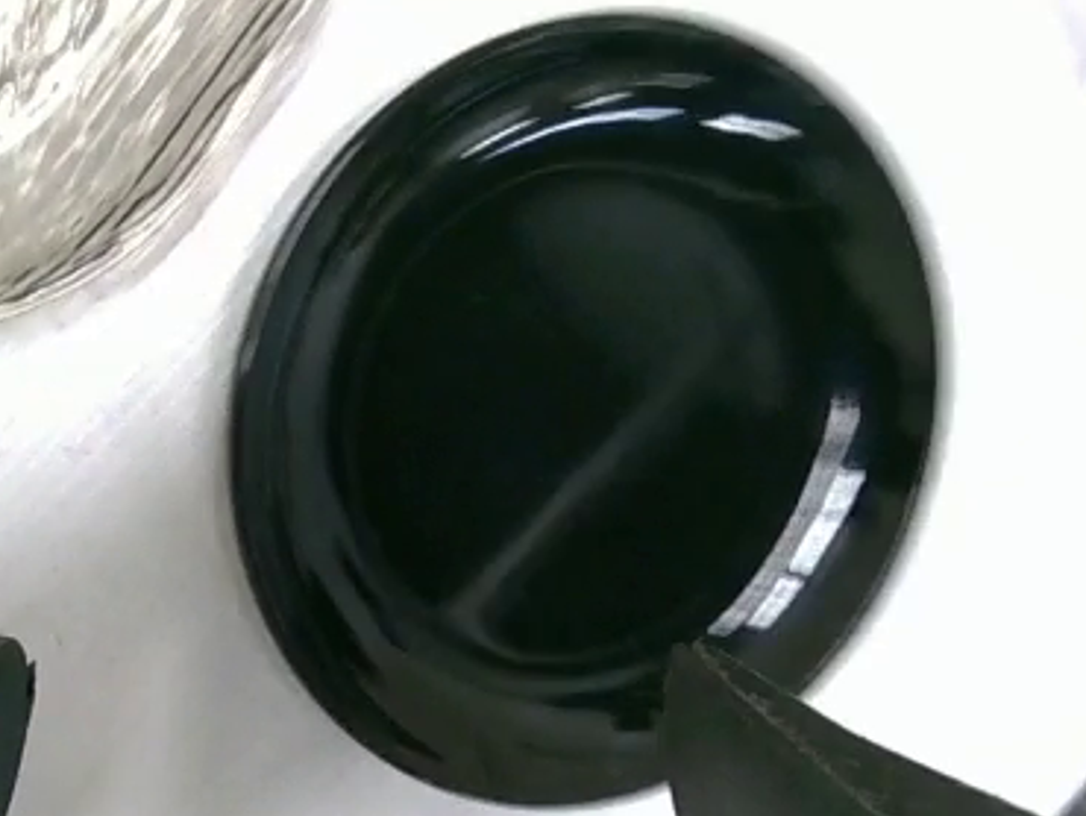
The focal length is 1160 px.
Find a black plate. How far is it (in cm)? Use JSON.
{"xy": [588, 388], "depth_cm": 22.0}
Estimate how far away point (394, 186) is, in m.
0.19
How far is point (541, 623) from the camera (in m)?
0.23
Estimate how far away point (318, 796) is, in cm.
23.6
